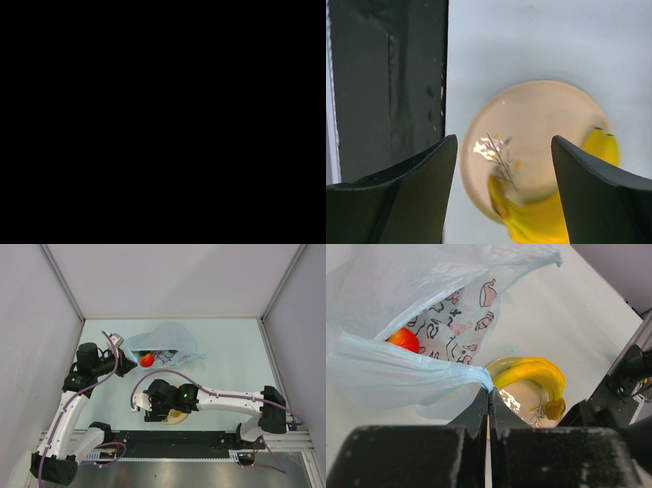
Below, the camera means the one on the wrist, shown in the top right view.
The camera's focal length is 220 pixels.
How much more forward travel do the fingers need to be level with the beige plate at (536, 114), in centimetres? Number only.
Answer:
10.1
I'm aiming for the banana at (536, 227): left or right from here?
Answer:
right
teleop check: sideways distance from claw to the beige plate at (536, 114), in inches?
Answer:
right 1.8
